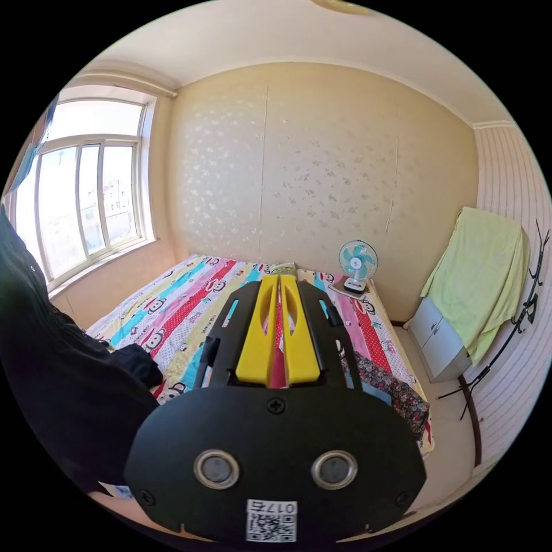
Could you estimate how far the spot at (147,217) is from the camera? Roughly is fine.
155 centimetres
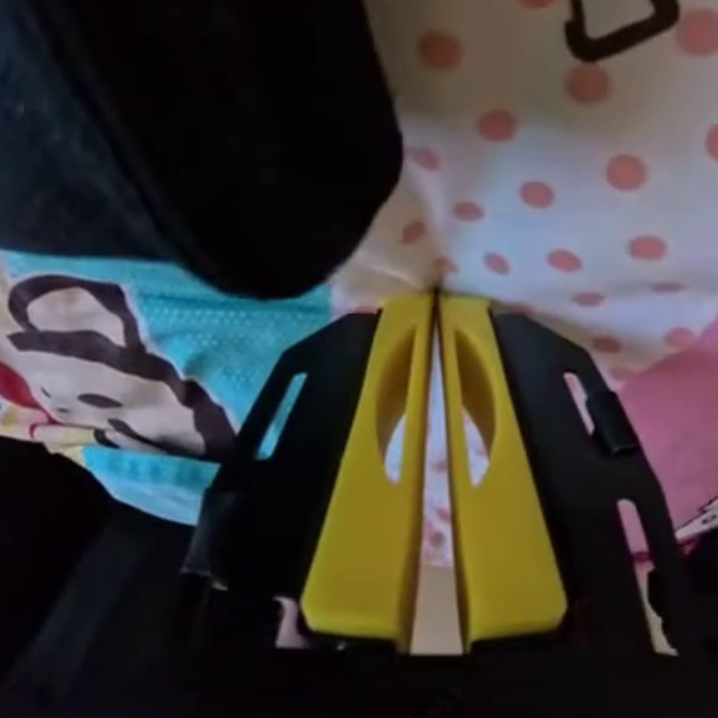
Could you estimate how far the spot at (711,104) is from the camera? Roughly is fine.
6 centimetres
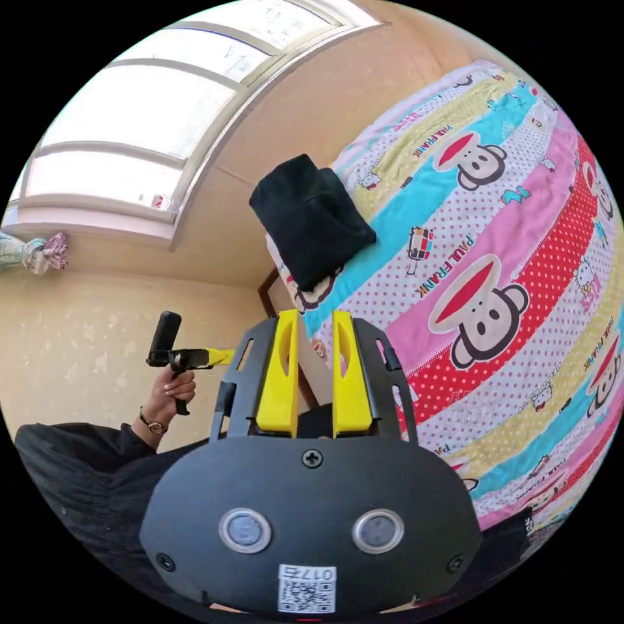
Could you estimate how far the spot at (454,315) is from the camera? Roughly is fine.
28 centimetres
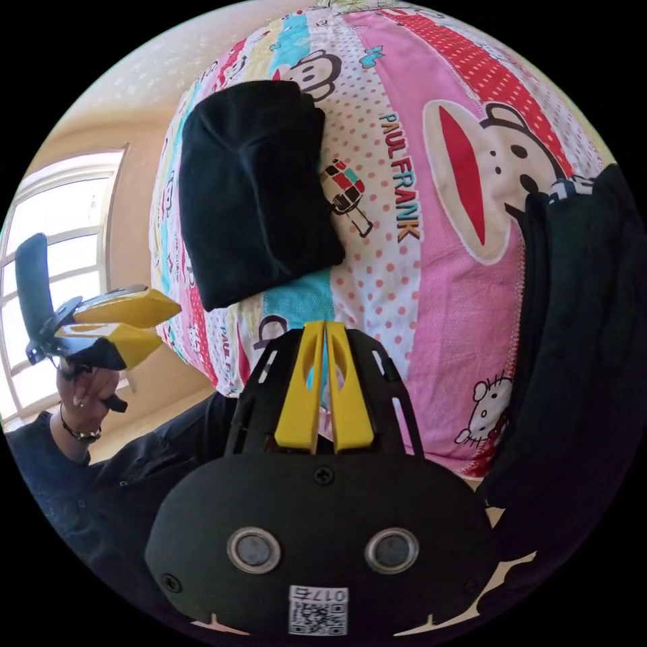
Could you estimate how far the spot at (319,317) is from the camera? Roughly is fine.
22 centimetres
